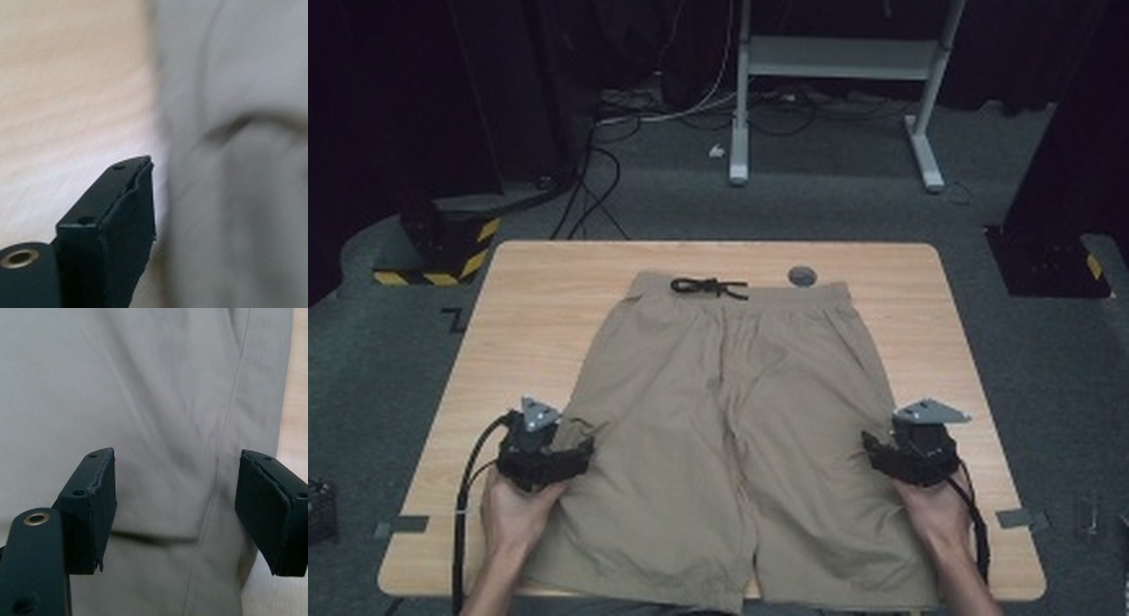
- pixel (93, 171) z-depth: 15.7 cm
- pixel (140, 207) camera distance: 9.1 cm
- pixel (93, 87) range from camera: 16.7 cm
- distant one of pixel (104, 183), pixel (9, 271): pixel (104, 183)
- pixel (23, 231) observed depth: 15.3 cm
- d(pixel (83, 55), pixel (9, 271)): 12.0 cm
